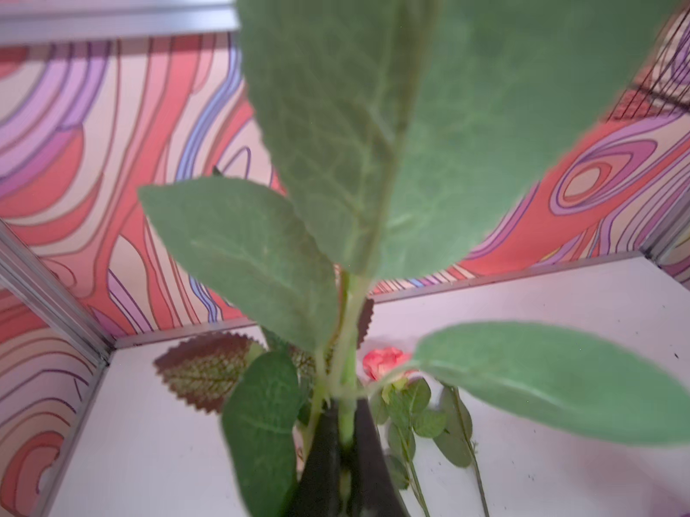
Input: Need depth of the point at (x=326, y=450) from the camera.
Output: 0.071 meters
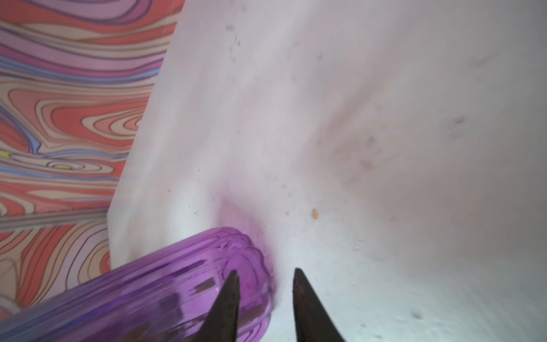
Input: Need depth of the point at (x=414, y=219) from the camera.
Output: 0.110 meters
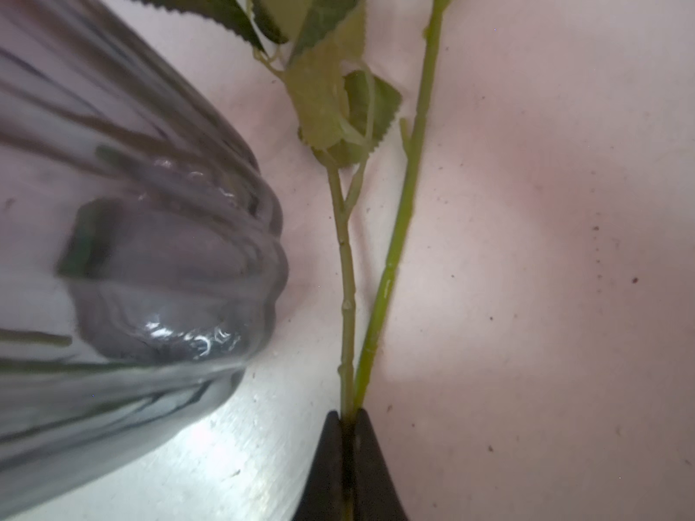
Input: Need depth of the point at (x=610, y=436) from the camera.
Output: 0.098 meters
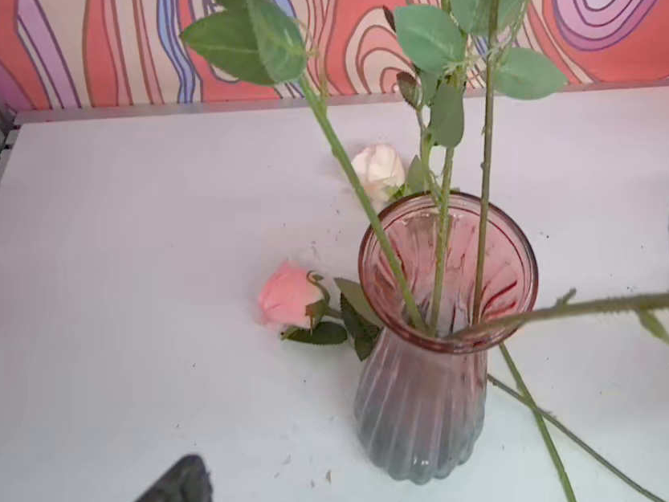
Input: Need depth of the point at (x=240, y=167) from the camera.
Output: 0.634 meters
